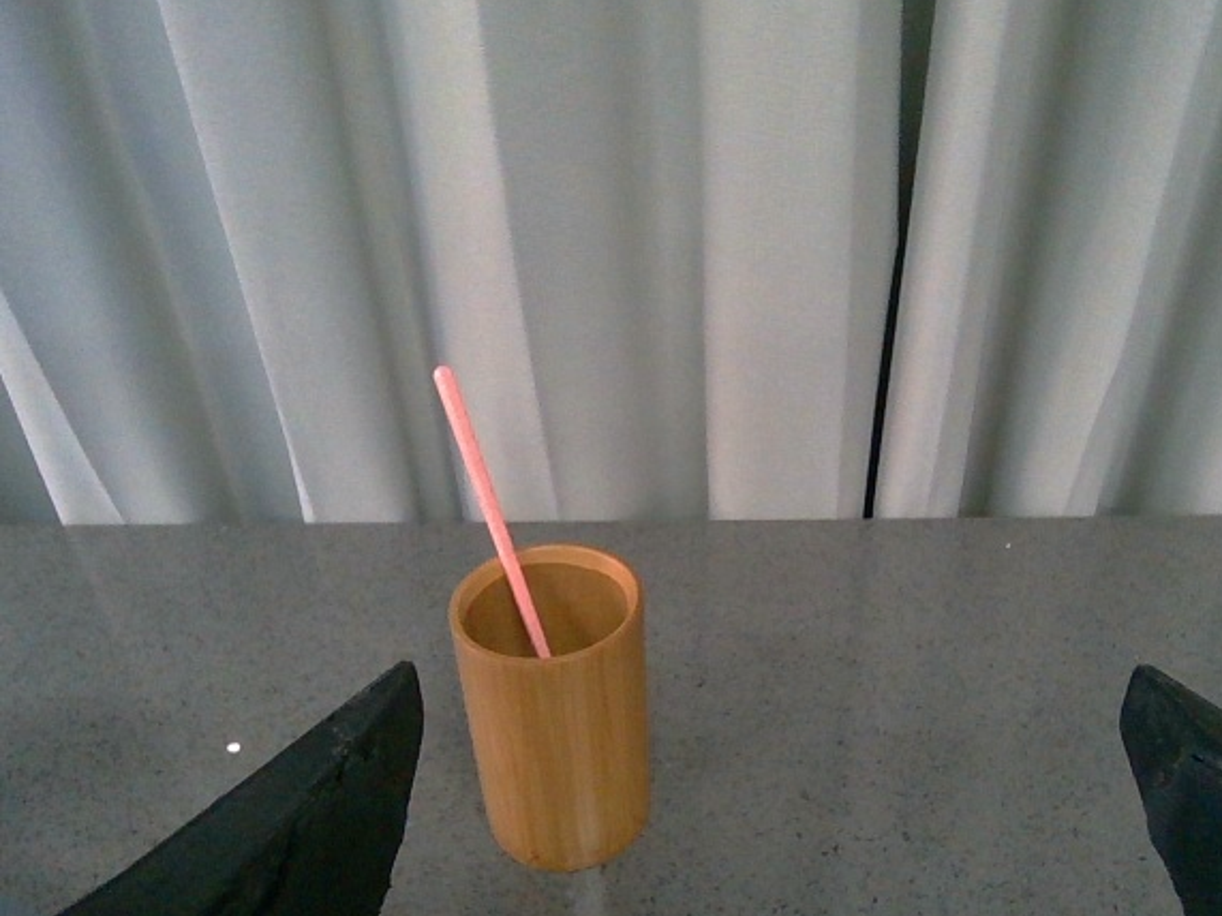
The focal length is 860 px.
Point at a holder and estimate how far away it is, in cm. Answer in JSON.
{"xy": [555, 709], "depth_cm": 33.8}
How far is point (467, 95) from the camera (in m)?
0.488
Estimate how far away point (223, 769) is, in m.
0.447
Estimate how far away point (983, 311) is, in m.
0.570
